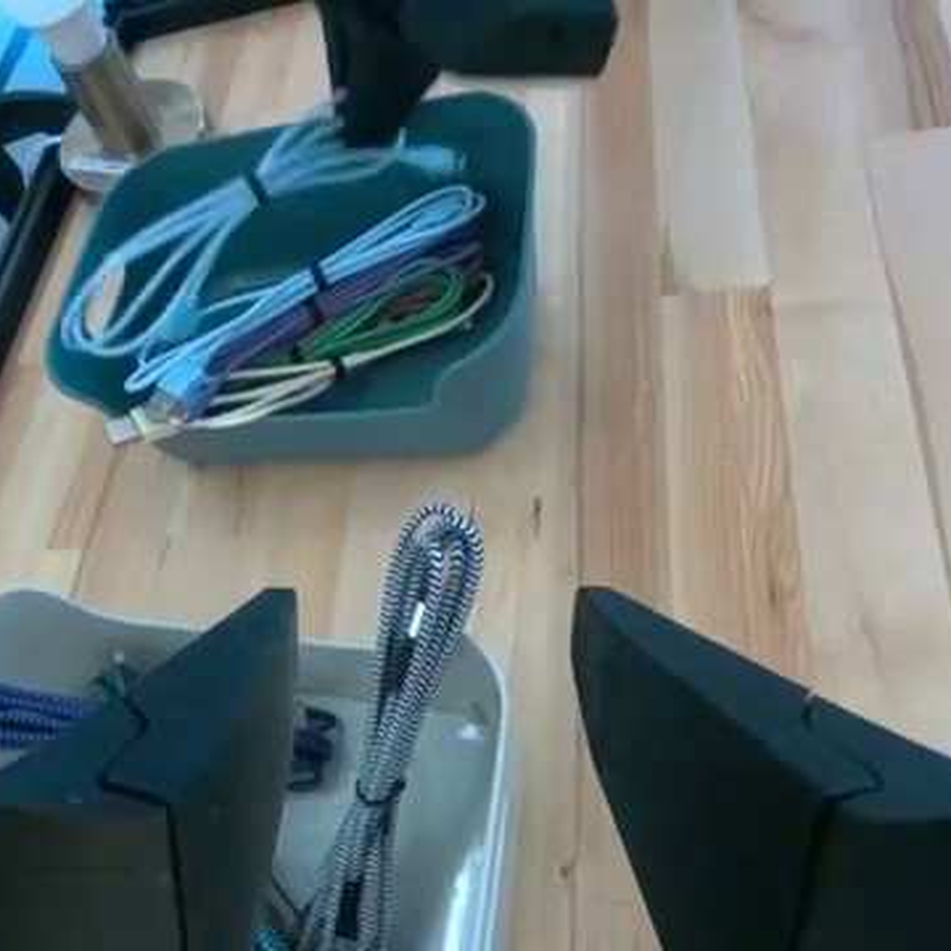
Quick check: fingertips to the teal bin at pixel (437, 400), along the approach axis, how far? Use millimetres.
204 mm

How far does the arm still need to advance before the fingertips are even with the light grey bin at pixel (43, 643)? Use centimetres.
18.2 cm

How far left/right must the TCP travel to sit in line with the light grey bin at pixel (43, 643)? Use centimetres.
12.9 cm to the left

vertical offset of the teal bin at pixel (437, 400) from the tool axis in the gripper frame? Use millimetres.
22 mm down

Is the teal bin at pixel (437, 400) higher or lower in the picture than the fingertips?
higher

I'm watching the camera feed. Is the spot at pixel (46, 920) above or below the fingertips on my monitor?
below

